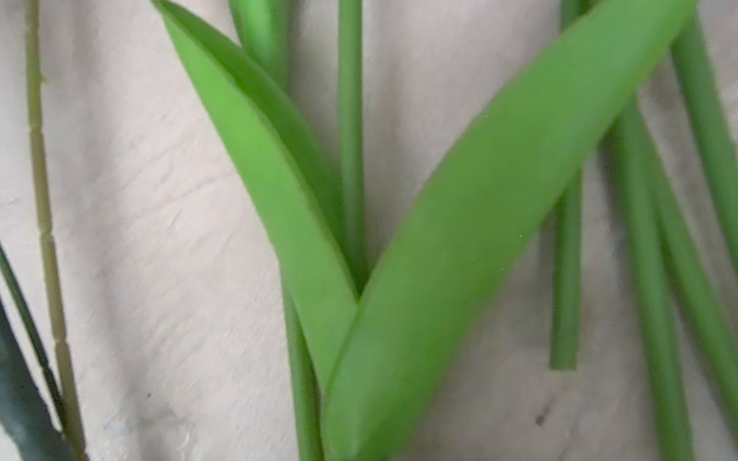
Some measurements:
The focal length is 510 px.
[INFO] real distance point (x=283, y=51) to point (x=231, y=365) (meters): 0.072
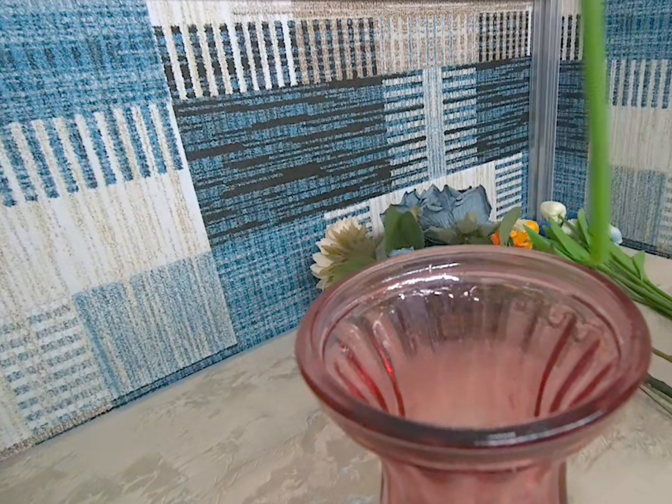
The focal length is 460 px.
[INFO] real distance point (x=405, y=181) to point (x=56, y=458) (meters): 0.473
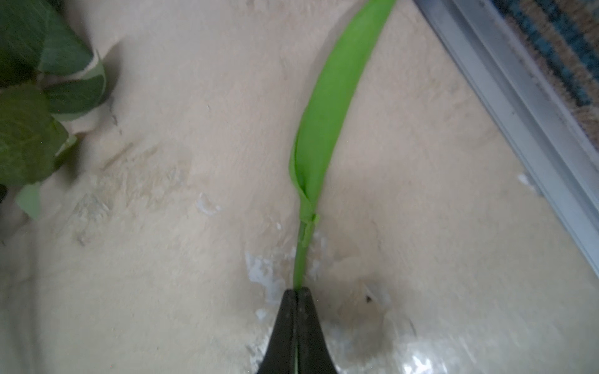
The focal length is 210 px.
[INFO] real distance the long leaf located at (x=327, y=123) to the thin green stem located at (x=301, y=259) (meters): 0.061
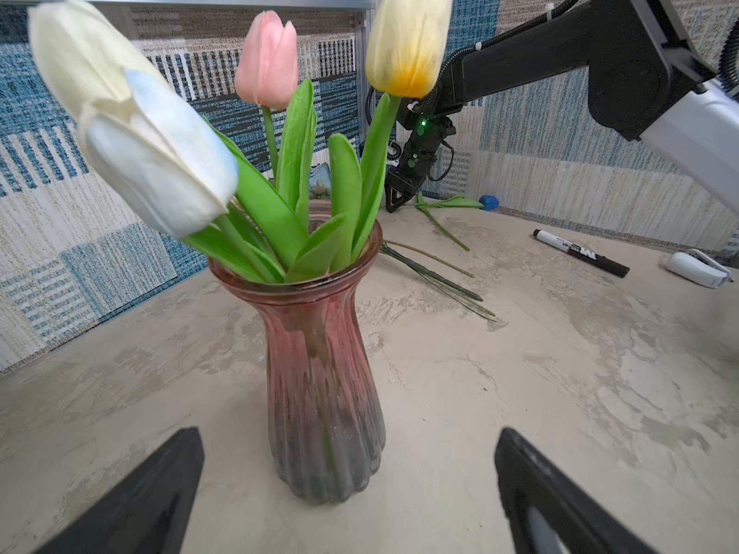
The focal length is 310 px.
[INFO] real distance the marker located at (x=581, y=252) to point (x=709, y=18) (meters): 0.318
